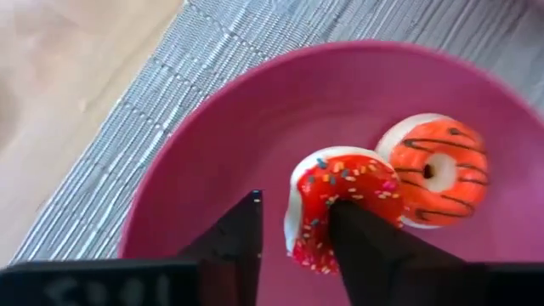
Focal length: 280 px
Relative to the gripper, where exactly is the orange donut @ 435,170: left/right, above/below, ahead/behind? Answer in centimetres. 5.7 cm to the right, 1.1 cm up and 0.9 cm forward in the hand's frame.
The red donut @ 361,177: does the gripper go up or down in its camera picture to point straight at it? Go up to aim at the red donut @ 361,177.
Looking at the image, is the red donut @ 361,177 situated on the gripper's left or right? Right for the red donut @ 361,177.
